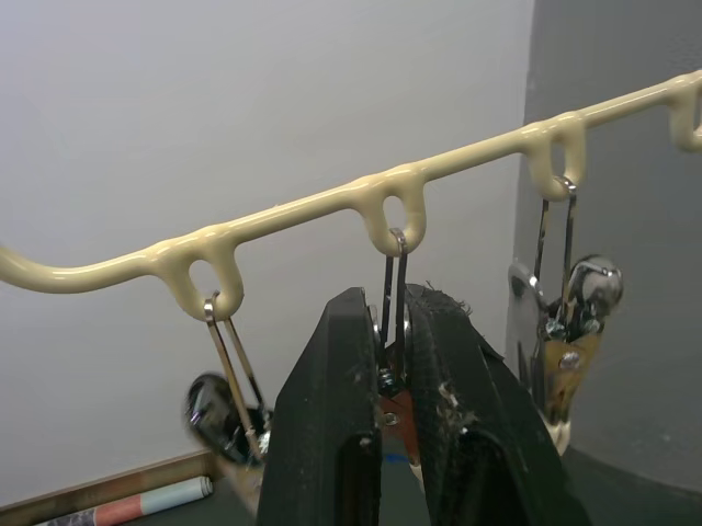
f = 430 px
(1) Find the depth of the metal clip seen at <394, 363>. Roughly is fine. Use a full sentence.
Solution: The metal clip seen at <394, 363> is at a depth of 9 cm.
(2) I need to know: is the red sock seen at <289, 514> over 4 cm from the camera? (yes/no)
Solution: I can't answer that: there isn't a red sock in the photo.
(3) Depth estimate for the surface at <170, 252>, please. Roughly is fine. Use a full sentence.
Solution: The distance from the camera to the surface at <170, 252> is 10 cm.
